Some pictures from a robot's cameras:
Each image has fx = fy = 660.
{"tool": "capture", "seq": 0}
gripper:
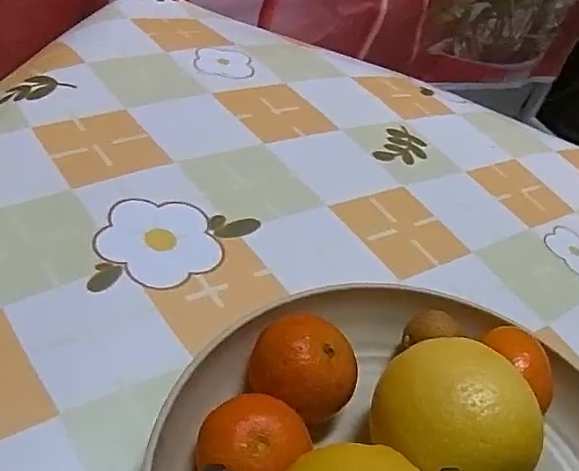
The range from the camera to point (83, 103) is 35.1 centimetres.
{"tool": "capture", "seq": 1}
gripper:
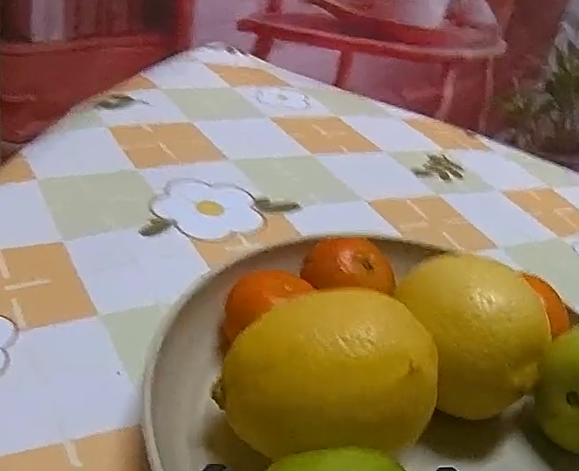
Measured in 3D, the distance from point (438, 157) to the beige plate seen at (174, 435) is 31.3 centimetres.
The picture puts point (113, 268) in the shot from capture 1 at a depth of 27.8 centimetres.
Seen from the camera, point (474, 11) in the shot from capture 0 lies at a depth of 104.5 centimetres.
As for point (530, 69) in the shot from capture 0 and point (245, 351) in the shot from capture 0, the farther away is point (530, 69) in the shot from capture 0.
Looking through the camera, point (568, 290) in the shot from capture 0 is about 33.6 centimetres away.
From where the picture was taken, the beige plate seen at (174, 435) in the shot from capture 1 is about 19.0 centimetres away.
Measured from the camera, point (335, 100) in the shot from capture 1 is 49.9 centimetres away.
